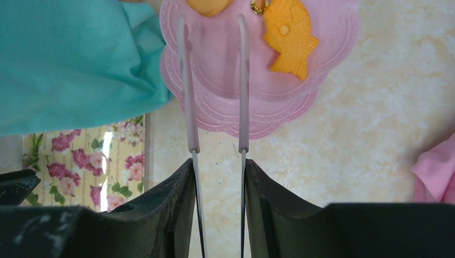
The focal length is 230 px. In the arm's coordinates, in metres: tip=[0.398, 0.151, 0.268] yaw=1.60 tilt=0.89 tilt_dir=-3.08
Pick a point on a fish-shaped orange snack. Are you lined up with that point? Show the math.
Fish-shaped orange snack: pixel (288, 37)
Spot straight below the gripper: (230, 145)
Error right in the picture ≈ 0.048 m
Error up in the picture ≈ 0.090 m
Picture right, in the arm's axes = (cos(yaw), sin(yaw)) = (cos(1.60), sin(1.60)) = (-0.029, 1.000)
Picture up, in the arm's axes = (-sin(yaw), cos(yaw)) = (-1.000, -0.029)
Move = error right × picture right + error up × picture up = 0.048 × (-0.029, 1.000) + 0.090 × (-1.000, -0.029) = (-0.091, 0.045) m
New position = tip + move = (0.398, 0.151) + (-0.091, 0.045) = (0.307, 0.196) m
Length of the move = √((-0.091)² + 0.045²) = 0.102 m
Lined up (within 0.02 m)? 0.102 ≥ 0.02, so no
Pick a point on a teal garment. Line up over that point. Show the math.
Teal garment: pixel (82, 45)
Spot straight below the gripper: (230, 145)
Error right in the picture ≈ -0.184 m
Error up in the picture ≈ 0.129 m
Picture right, in the arm's axes = (cos(yaw), sin(yaw)) = (cos(1.60), sin(1.60)) = (-0.029, 1.000)
Picture up, in the arm's axes = (-sin(yaw), cos(yaw)) = (-1.000, -0.029)
Move = error right × picture right + error up × picture up = -0.184 × (-0.029, 1.000) + 0.129 × (-1.000, -0.029) = (-0.124, -0.188) m
New position = tip + move = (0.398, 0.151) + (-0.124, -0.188) = (0.274, -0.037) m
Length of the move = √((-0.124)² + (-0.188)²) = 0.225 m
Lined up before the move (within 0.02 m)? 0.225 ≥ 0.02, so no
